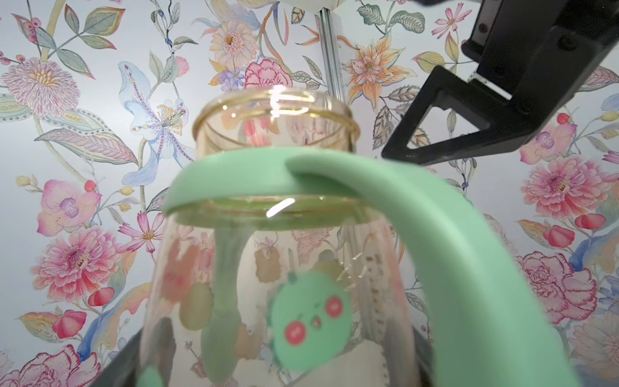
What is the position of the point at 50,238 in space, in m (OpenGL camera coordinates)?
(-0.422, -0.069, -0.446)

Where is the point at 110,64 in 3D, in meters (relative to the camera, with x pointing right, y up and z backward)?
(-0.390, 0.235, -0.523)

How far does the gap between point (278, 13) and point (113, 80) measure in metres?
0.52

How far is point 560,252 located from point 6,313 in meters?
0.95

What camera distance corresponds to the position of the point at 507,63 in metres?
0.16

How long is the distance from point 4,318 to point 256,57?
27.58 inches

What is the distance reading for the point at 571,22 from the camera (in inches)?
4.98

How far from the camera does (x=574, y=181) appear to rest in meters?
0.59

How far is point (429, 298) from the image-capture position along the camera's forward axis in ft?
0.17

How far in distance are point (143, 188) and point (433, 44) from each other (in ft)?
2.43

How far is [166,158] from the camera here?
58.5 cm

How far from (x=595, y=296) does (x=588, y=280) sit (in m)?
0.03

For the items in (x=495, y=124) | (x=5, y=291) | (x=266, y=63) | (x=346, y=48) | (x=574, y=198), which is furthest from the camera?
(x=346, y=48)

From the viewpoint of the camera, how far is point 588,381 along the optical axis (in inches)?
24.09

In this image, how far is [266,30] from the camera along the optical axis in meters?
0.80

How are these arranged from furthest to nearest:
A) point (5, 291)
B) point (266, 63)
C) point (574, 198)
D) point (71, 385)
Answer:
point (266, 63) > point (574, 198) > point (71, 385) > point (5, 291)

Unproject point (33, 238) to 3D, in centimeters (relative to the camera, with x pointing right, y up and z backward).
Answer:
(-43.7, -6.7, -43.2)

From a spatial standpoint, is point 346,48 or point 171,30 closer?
point 171,30

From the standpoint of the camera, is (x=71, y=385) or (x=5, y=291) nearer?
(x=5, y=291)

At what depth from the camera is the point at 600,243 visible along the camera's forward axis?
0.58 meters

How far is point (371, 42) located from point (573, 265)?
2.197 ft

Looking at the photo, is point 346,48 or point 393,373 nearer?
point 393,373

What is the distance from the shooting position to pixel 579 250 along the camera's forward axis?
1.964ft
